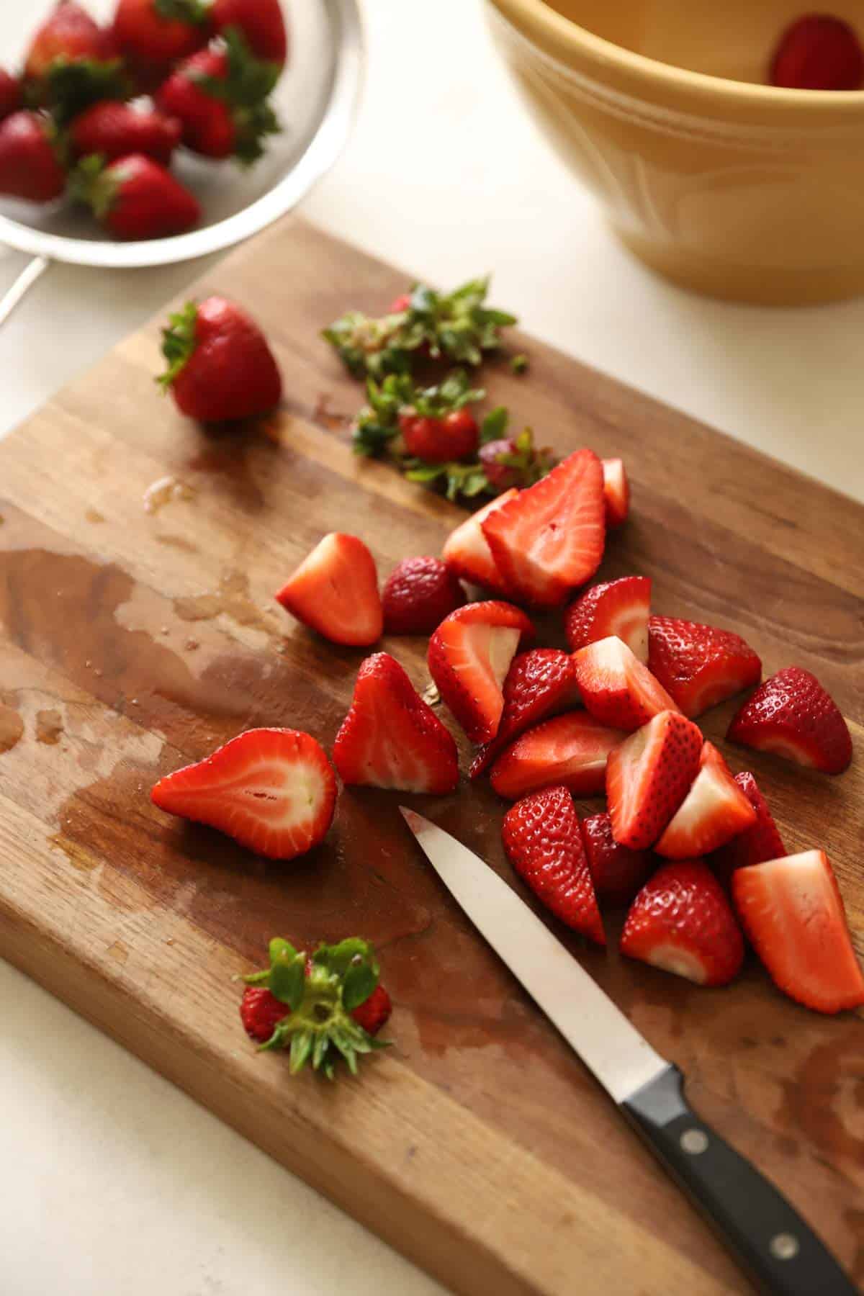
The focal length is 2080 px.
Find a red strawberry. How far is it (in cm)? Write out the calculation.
Location: (258, 792)
Opposite edges: (153, 788), (335, 795)
Apparent span = sqrt((335 - 153)**2 + (795 - 788)**2) = 182 px
Physical span ~ 4.2 cm
Distance from the camera = focal length * physical span / apparent span = 2080 * 4.2 / 182 = 48.0 cm
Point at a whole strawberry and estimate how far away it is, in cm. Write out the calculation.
Location: (219, 363)
Opposite edges: (183, 310), (255, 415)
Apparent span = sqrt((255 - 183)**2 + (415 - 310)**2) = 127 px
Physical span ~ 3.4 cm
Distance from the camera = focal length * physical span / apparent span = 2080 * 3.4 / 127 = 55.7 cm
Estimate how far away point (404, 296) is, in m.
0.594
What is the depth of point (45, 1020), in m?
0.491
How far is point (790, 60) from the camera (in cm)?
60.6
